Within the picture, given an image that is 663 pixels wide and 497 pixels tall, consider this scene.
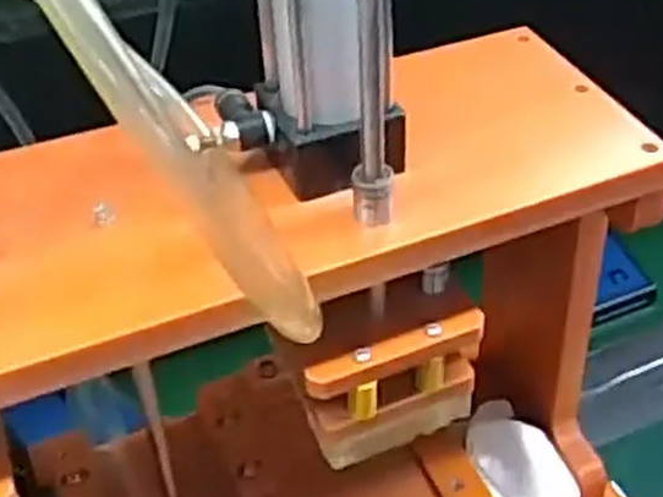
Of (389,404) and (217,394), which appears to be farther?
(217,394)

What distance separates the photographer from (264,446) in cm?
52.4

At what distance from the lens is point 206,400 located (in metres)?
0.560

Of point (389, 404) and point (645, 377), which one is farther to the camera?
point (645, 377)

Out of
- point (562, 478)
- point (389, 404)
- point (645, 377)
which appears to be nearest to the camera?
point (389, 404)

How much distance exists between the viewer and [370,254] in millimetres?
338

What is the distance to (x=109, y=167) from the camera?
1.286 ft

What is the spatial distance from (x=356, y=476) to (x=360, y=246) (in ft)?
0.706

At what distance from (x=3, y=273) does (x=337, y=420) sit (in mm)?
134

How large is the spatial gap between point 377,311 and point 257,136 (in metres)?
0.083

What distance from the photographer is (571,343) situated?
0.491 meters

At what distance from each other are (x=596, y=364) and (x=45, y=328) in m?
0.544

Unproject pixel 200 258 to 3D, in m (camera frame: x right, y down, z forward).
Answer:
(-0.046, 0.003, 0.347)

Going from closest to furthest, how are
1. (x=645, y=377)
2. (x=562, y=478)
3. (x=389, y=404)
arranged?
(x=389, y=404) < (x=562, y=478) < (x=645, y=377)

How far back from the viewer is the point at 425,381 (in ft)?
1.286

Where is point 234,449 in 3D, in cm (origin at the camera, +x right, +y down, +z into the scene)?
(-5.0, 10.5, 52.0)

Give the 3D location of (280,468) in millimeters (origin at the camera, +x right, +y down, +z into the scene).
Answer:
(-26, 114, 516)

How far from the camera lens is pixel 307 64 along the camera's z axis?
0.335 metres

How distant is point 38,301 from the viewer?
34.1 cm

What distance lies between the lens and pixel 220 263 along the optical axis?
1.125 ft

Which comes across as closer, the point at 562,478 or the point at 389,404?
the point at 389,404

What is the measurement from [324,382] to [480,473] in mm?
191

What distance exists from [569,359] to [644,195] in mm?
142
